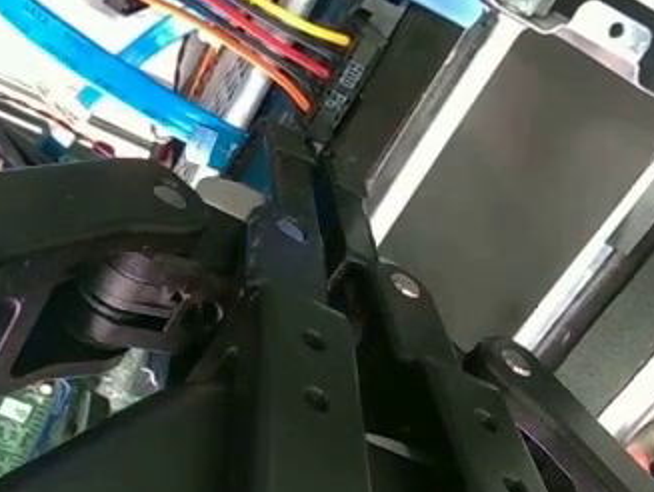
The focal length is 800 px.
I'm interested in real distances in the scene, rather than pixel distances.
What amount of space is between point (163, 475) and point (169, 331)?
4.0 cm

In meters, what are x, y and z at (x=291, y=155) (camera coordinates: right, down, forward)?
(-0.007, -0.017, 0.145)

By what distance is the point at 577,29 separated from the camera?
0.529ft

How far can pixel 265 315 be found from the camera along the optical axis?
9.0 cm

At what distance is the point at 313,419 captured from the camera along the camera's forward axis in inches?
3.10

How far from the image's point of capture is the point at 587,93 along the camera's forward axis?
0.229 meters

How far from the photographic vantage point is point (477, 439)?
3.57 inches

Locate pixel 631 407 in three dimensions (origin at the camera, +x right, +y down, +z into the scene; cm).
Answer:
(15.7, 8.4, 43.1)

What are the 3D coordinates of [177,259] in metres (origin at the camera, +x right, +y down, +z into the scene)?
(-0.021, 0.002, 0.109)

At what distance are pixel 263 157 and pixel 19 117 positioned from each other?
0.484 feet

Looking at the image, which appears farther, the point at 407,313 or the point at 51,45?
the point at 51,45

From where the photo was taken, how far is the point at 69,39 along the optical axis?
0.159 metres

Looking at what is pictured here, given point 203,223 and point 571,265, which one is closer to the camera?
point 203,223

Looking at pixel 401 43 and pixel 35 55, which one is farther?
pixel 35 55

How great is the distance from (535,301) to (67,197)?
11.9 centimetres

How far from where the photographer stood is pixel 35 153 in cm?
25.6

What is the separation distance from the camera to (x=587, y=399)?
0.186 meters

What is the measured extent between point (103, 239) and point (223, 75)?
128 millimetres

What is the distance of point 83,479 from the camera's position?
2.68 inches

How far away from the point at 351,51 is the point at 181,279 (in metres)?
0.065

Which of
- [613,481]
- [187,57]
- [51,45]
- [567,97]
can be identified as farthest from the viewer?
[187,57]

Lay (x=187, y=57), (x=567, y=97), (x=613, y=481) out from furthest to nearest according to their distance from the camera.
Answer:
(x=187, y=57) → (x=567, y=97) → (x=613, y=481)

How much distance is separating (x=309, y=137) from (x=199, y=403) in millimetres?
87
